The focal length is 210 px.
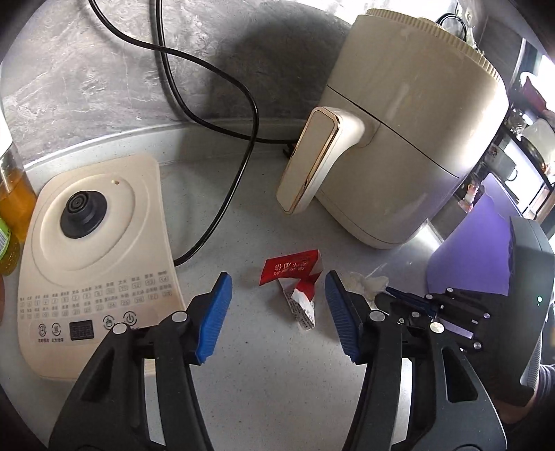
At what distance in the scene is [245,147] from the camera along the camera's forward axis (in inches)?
11.35

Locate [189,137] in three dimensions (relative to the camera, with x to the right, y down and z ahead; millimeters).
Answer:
(-109, -107, 237)

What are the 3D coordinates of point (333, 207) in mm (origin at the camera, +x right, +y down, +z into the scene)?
(66, -18, 243)

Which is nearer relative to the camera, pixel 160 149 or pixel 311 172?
pixel 311 172

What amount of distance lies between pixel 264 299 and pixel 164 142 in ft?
0.698

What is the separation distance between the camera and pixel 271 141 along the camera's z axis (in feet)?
0.961

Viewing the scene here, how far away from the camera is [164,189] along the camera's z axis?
21.9 cm

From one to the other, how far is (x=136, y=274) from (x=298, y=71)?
30.7 cm

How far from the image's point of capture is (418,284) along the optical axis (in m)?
0.230

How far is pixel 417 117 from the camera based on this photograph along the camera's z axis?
0.442 ft

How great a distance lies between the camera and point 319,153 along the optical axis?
0.165 meters

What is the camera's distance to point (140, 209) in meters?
0.161

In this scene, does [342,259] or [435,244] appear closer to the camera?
[342,259]

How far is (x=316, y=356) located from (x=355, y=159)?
0.611 ft

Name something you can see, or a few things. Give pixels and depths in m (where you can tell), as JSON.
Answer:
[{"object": "grey stone-patterned wall", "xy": [104, 69]}, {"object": "black power cord", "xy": [232, 192]}, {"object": "speckled grey countertop", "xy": [278, 382], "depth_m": 0.130}, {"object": "cream air fryer", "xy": [409, 132], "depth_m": 0.146}]

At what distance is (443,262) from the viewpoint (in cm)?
20.8

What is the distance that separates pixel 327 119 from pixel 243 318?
171 millimetres

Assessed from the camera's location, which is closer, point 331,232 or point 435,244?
point 331,232
